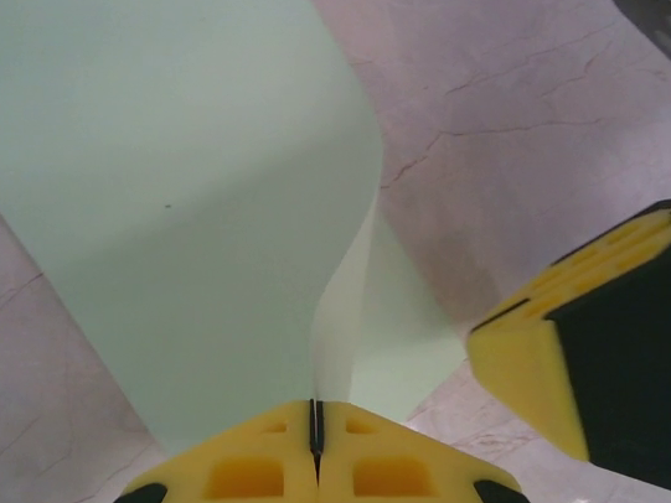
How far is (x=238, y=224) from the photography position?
144 mm

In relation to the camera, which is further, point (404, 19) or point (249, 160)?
point (404, 19)

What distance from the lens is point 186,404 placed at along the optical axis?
0.431 feet

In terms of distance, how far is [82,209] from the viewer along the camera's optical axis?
0.126 meters

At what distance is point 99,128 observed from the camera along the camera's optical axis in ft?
0.427

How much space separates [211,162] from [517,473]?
15.1cm

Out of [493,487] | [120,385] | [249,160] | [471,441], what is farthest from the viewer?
[471,441]

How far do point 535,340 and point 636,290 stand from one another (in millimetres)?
24

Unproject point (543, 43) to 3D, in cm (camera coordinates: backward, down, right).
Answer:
(-21.2, -9.0, 9.0)

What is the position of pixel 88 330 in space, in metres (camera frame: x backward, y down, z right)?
(-0.123, 0.020, -0.064)

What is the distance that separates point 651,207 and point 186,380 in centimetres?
14.0

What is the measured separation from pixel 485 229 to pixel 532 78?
0.240 feet

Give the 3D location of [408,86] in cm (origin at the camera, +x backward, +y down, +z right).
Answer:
(-17.7, -6.0, 2.7)

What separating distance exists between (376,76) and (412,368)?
10.2cm

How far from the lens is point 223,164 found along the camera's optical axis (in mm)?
144

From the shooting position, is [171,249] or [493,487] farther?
[171,249]

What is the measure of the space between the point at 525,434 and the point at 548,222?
0.270 feet

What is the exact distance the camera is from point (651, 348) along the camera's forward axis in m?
0.101

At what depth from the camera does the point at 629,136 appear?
228 millimetres

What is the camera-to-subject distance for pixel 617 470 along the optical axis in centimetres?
11.0

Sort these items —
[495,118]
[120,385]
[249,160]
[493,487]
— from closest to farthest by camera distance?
[493,487] < [120,385] < [249,160] < [495,118]

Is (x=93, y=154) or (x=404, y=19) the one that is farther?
(x=404, y=19)

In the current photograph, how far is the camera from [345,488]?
0.201 ft
